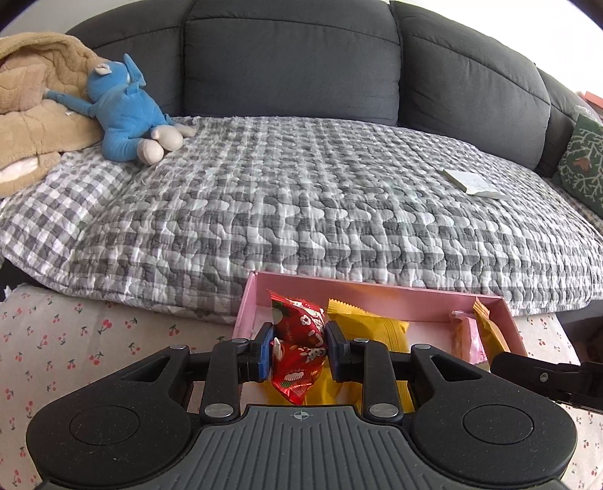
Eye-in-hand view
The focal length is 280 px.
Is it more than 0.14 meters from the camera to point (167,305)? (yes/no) Yes
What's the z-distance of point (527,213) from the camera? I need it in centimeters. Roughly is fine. Roughly 34 centimeters
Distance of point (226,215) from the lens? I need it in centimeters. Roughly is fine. Roughly 28 centimeters
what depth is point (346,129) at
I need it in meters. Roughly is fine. Roughly 0.55 meters
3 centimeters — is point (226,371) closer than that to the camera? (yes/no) No
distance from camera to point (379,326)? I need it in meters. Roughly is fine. Roughly 0.19 meters
